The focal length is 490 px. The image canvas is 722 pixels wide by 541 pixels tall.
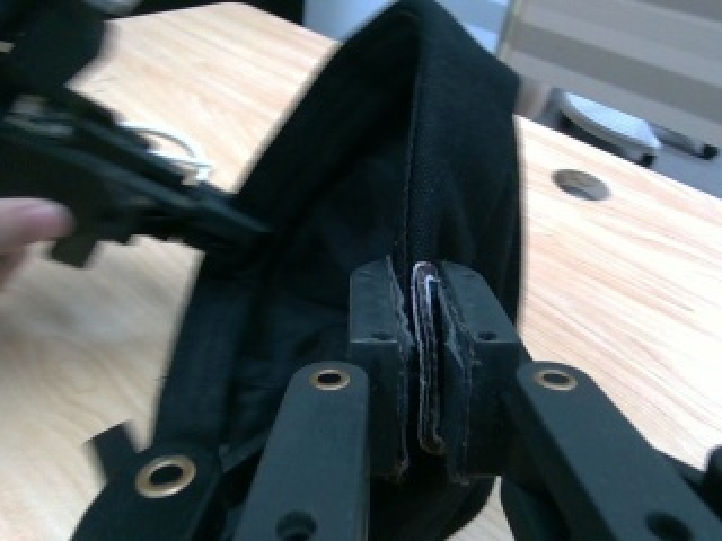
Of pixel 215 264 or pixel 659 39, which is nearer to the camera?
pixel 215 264

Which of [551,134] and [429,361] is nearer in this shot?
[429,361]

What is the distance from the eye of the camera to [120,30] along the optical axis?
1.820ft

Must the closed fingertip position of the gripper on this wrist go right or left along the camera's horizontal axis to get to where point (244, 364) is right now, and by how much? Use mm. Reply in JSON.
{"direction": "left", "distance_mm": 63}

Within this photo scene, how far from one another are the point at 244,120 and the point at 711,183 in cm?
169.5

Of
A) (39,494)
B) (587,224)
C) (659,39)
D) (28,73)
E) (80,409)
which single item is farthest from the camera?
(659,39)

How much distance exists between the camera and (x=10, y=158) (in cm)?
16.1

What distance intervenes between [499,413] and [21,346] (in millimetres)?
243

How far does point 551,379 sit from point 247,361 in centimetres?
17.4

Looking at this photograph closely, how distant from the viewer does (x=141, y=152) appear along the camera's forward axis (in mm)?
215

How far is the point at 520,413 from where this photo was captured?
0.226ft

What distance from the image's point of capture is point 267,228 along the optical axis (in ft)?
0.742

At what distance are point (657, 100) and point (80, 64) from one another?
141.2 centimetres

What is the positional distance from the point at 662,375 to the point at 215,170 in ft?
1.057

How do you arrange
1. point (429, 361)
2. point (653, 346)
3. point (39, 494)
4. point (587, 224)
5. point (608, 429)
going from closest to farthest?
point (608, 429), point (429, 361), point (39, 494), point (653, 346), point (587, 224)

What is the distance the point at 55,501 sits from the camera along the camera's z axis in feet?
0.609

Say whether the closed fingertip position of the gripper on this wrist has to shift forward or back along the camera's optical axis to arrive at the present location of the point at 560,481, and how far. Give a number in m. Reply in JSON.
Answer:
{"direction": "back", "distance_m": 0.056}

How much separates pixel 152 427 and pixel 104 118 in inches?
5.40

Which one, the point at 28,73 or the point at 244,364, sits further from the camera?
the point at 244,364

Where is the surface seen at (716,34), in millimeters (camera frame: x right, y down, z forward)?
(805, -534, 1088)

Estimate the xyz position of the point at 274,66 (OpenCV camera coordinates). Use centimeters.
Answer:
(-9.3, -22.0, 52.8)

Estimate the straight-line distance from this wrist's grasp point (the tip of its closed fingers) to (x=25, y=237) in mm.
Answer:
142

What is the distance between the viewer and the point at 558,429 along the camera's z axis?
0.060 m

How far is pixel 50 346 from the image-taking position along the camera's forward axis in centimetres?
23.8

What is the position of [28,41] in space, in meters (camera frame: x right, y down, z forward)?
(-0.104, -0.072, 0.154)

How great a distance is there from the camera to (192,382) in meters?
0.217

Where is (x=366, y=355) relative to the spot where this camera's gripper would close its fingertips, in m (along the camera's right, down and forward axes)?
(-0.010, 0.005, -0.032)
